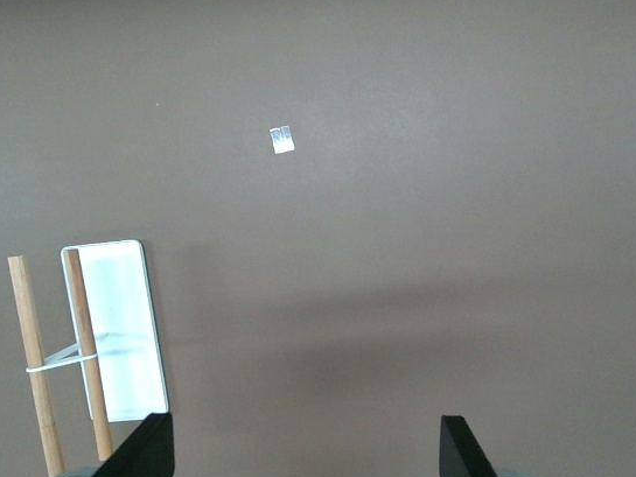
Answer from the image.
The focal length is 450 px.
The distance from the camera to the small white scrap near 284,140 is 56.2cm.
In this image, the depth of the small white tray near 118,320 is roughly 59.9cm.
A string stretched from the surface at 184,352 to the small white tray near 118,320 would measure 9.7cm.
